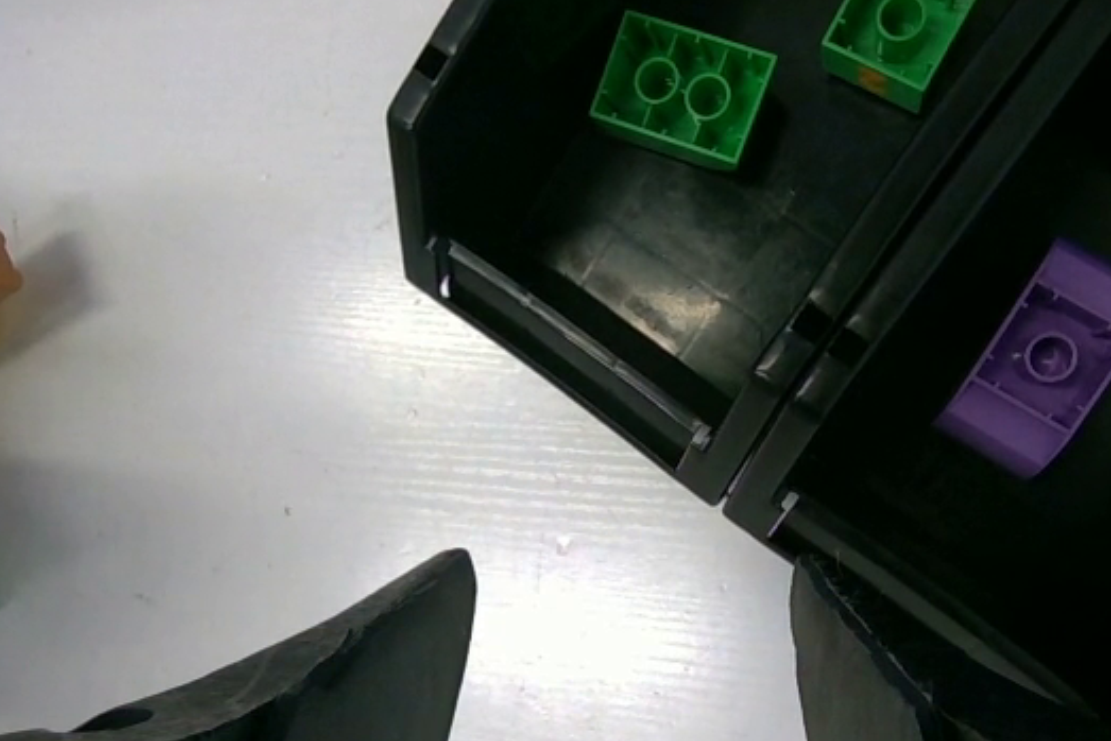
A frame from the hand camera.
The purple lego seen at (x=1082, y=315) is the target. Which way does the green lego seen at (x=680, y=92) have to move in the image to reach it, right or left?
A: right B: left
Answer: A
With respect to the picture, does the green lego seen at (x=680, y=92) head down or up to reach the purple lego seen at (x=1082, y=315)?
A: up B: down
Answer: B
is a 0.1 m opening between the fingers wide enough for the green lego seen at (x=680, y=92)?
A: Yes B: No
Answer: A
